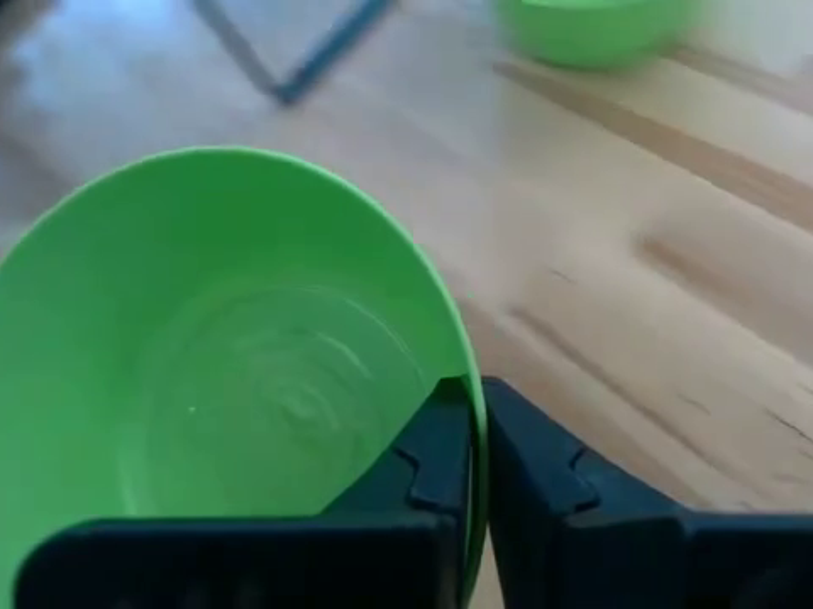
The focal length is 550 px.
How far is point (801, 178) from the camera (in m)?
0.205
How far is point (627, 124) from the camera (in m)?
0.235
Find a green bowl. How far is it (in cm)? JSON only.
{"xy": [573, 32], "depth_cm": 22.6}
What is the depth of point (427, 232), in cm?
24.4
